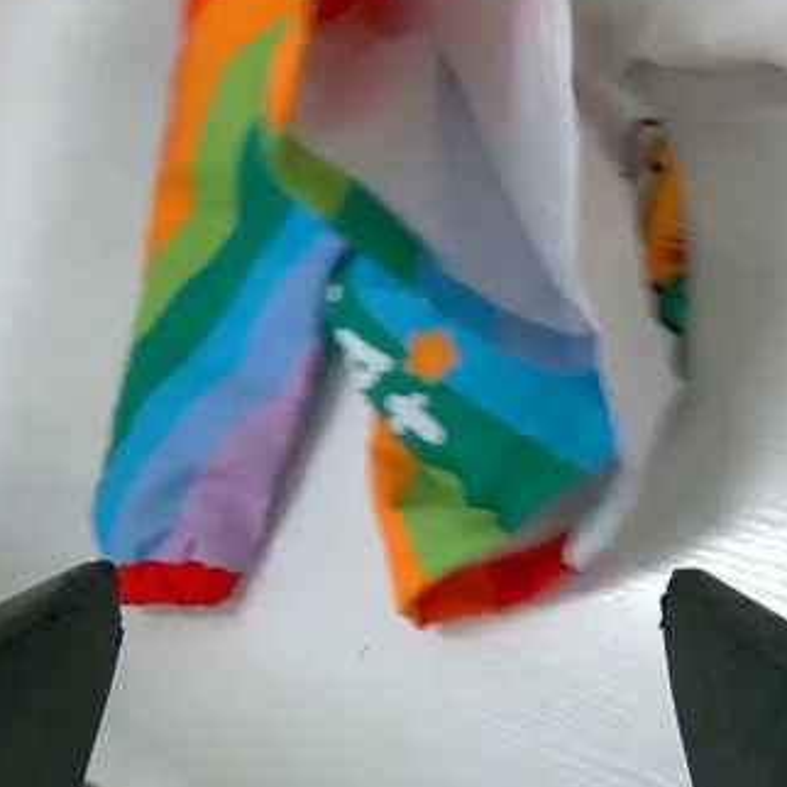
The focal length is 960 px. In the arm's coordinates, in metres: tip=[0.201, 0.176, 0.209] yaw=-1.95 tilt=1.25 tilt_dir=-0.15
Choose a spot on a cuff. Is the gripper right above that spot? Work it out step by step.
Cuff: pixel (179, 585)
Where the gripper would land: (759, 679)
Offset right in the image ≈ -0.244 m
Offset up in the image ≈ 0.051 m
Image right, in the arm's axes = (cos(yaw), sin(yaw)) = (cos(-1.95), sin(-1.95)) = (-0.370, -0.929)
Image up, in the arm's axes = (-sin(yaw), cos(yaw)) = (0.929, -0.370)
Move = offset right × image right + offset up × image up = -0.244 × (-0.370, -0.929) + 0.051 × (0.929, -0.370) = (0.138, 0.208) m
New position = tip + move = (0.201, 0.176) + (0.138, 0.208) = (0.339, 0.384) m
Length of the move = √(0.138² + 0.208²) = 0.250 m
Lined up (within 0.02 m)? 0.250 ≥ 0.02, so no
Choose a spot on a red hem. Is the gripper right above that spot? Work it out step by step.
Red hem: pixel (490, 585)
Where the gripper would land: (759, 679)
Offset right in the image ≈ -0.093 m
Offset up in the image ≈ 0.038 m
Image right, in the arm's axes = (cos(yaw), sin(yaw)) = (cos(-1.95), sin(-1.95)) = (-0.370, -0.929)
Image up, in the arm's axes = (-sin(yaw), cos(yaw)) = (0.929, -0.370)
Move = offset right × image right + offset up × image up = -0.093 × (-0.370, -0.929) + 0.038 × (0.929, -0.370) = (0.070, 0.072) m
New position = tip + move = (0.201, 0.176) + (0.070, 0.072) = (0.271, 0.248) m
Length of the move = √(0.070² + 0.072²) = 0.100 m
Lined up (within 0.02 m)? 0.100 ≥ 0.02, so no
